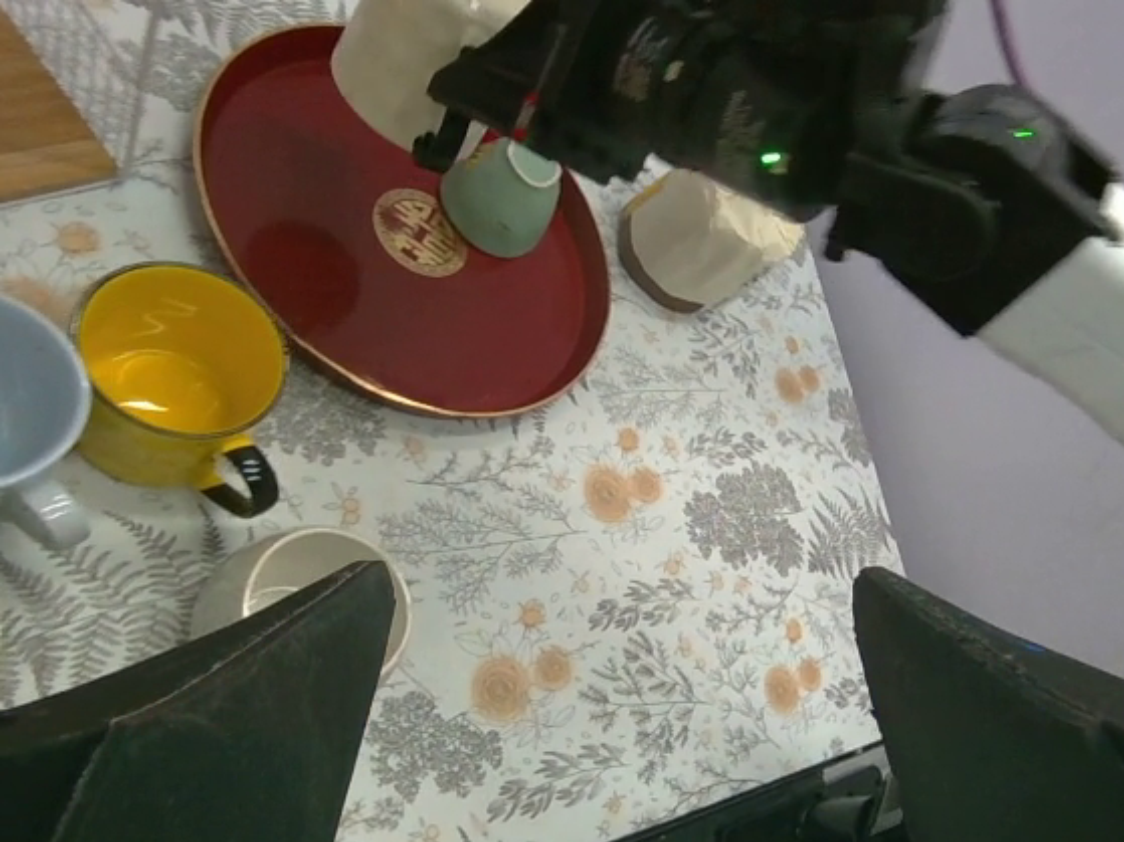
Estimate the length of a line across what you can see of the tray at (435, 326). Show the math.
True span: about 29.3 cm
Edges: (199, 114), (588, 364)
Span in the image = sqrt((588 - 199)^2 + (364 - 114)^2) = 462 px
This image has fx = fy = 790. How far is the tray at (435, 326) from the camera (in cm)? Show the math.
Depth = focal length * true span / span in the image = 790 * 29.3 / 462 = 50.1 cm
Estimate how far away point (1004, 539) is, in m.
0.78
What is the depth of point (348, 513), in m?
0.47
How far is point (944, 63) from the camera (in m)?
0.82
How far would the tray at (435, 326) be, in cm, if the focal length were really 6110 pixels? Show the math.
Depth = focal length * true span / span in the image = 6110 * 29.3 / 462 = 387.5 cm
